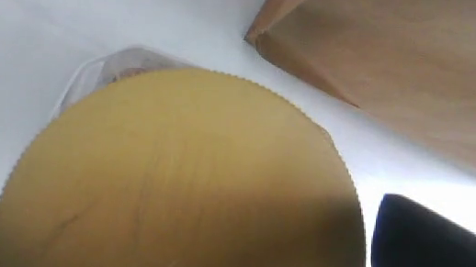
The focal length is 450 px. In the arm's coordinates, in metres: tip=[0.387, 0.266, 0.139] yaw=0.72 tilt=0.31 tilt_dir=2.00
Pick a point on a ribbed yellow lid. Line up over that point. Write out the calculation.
Ribbed yellow lid: pixel (177, 225)
Spot straight below the gripper: (186, 249)
Gap right in the picture ~ -0.003 m
Gap up in the picture ~ 0.008 m
Picture right, in the arm's axes = (cos(yaw), sin(yaw)) = (cos(0.72), sin(0.72)) = (0.752, 0.659)
Picture up, in the arm's axes = (-sin(yaw), cos(yaw)) = (-0.659, 0.752)
Move = gap right * picture right + gap up * picture up = -0.003 * (0.752, 0.659) + 0.008 * (-0.659, 0.752) = (-0.008, 0.004) m
Goal = tip + move = (0.387, 0.266) + (-0.008, 0.004) = (0.379, 0.270) m
Distance to move = sqrt((-0.008)**2 + 0.004**2) = 0.009 m
Already lined up (within 0.02 m)? 0.009 < 0.02, so yes
